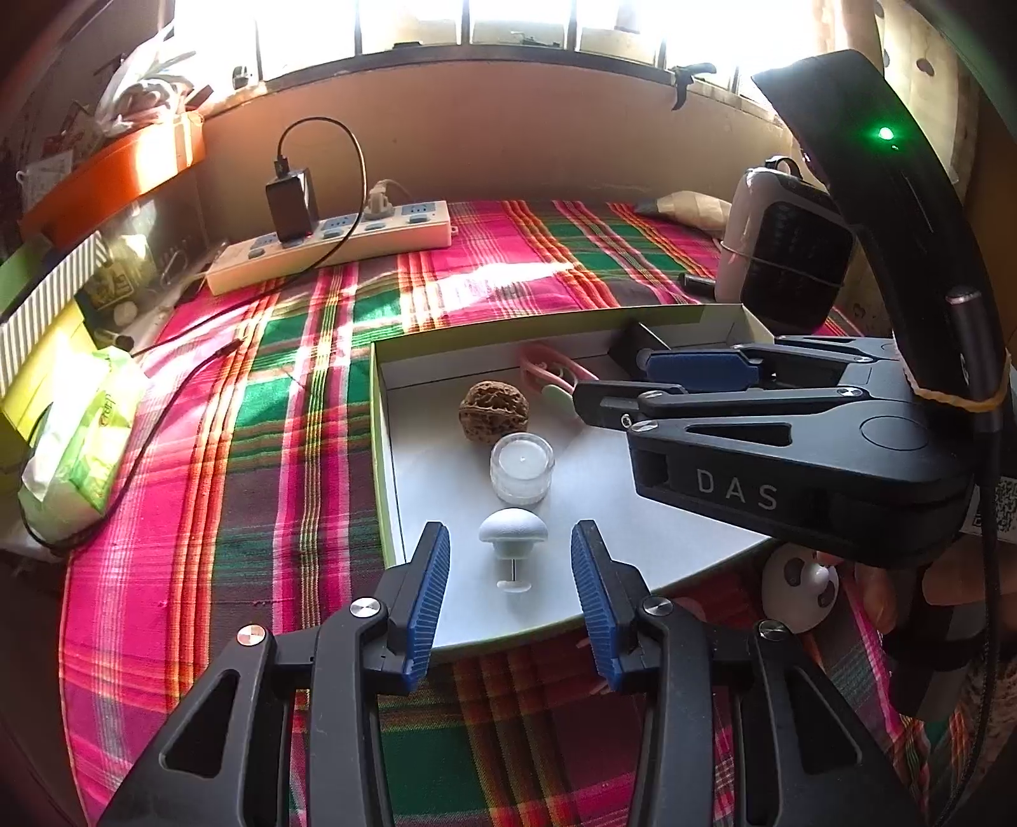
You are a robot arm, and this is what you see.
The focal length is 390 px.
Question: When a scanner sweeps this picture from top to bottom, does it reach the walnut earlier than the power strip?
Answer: no

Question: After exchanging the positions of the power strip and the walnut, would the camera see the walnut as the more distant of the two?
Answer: yes

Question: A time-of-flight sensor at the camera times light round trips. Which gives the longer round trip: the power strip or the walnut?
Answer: the power strip

